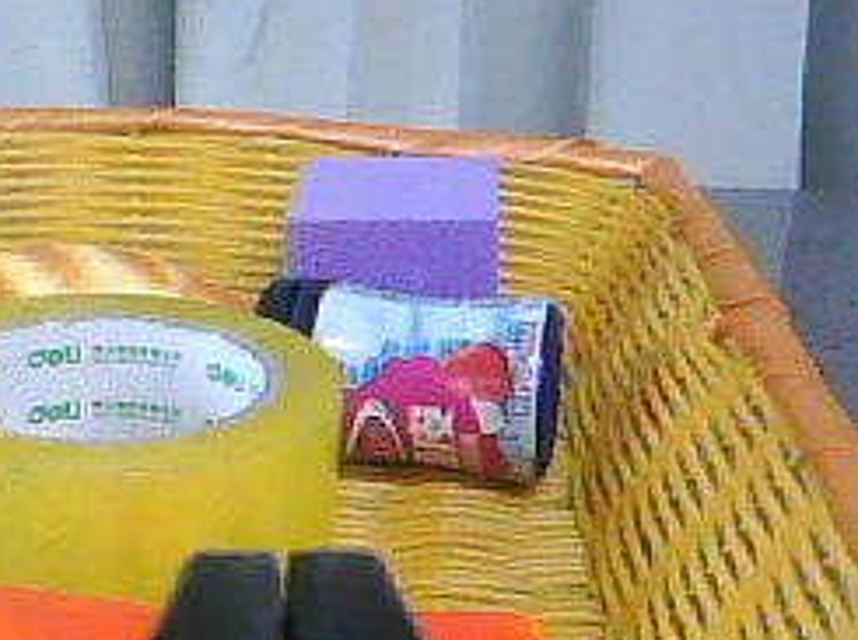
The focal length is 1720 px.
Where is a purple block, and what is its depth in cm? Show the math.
Location: (404, 225)
Endpoints: (288, 227), (499, 227)
Apparent size = 499 − 288 = 211 px
Physical size ≈ 5.7 cm
Depth = focal length × physical size ÷ apparent size = 1720 × 5.7 ÷ 211 = 46.5 cm
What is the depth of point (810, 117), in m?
0.765
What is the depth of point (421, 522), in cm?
42.4
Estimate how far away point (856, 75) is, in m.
0.752
